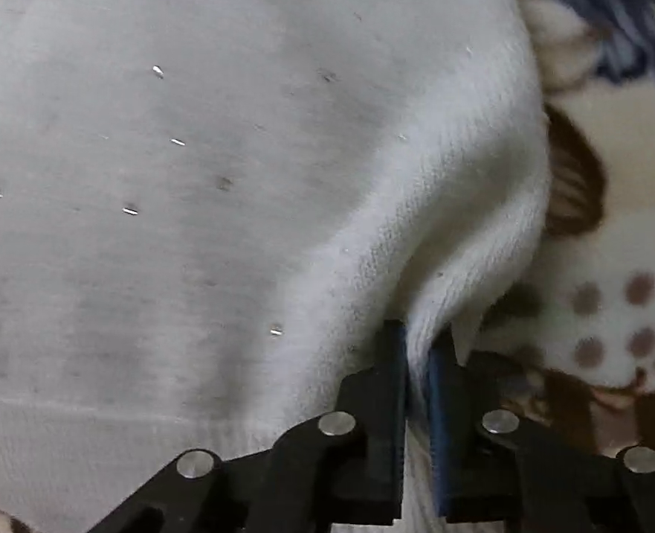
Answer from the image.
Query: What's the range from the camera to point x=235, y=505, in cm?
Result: Its depth is about 7.4 cm.
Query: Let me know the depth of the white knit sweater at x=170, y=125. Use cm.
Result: Approximately 14.5 cm.
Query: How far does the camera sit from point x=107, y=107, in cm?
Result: Depth: 14.9 cm.
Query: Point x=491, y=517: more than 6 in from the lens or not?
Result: nope
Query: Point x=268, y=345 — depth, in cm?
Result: Estimated at 14.1 cm.
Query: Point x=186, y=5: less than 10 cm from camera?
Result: nope
